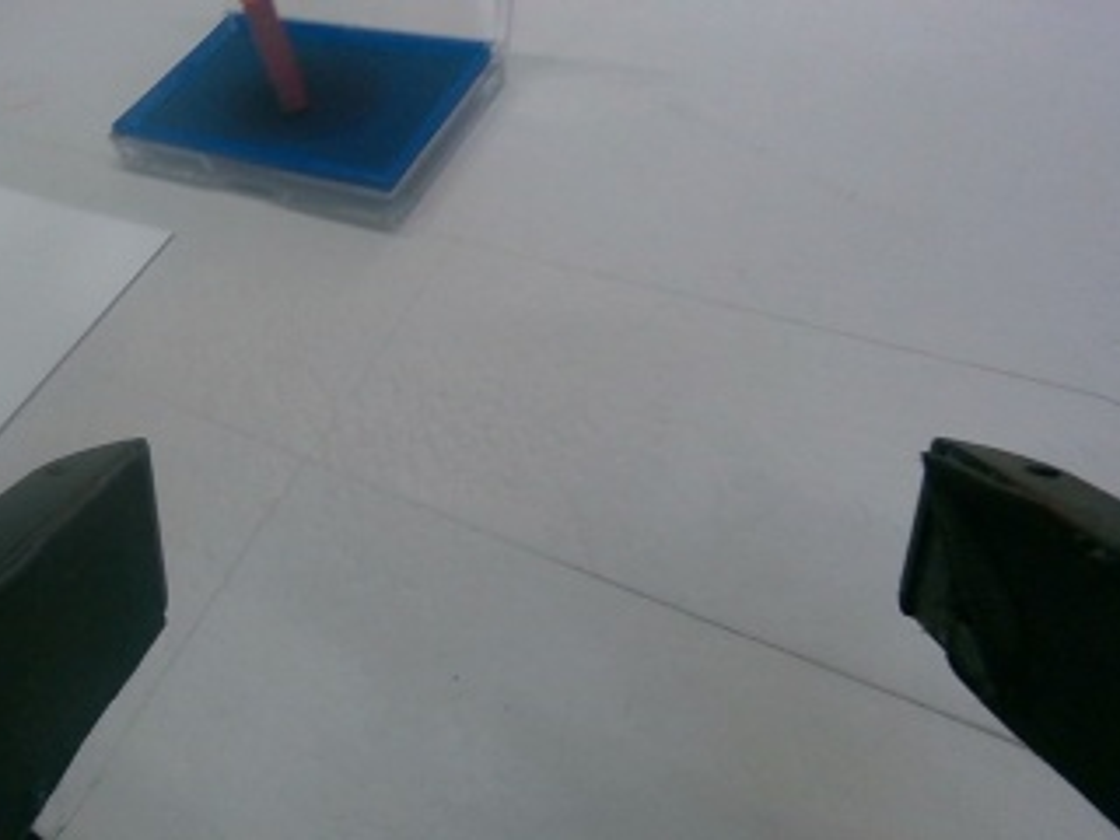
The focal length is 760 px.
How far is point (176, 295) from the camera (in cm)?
26.4
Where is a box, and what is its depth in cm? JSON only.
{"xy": [316, 110], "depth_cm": 28.7}
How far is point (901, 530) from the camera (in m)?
0.178
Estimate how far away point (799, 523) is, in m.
0.183
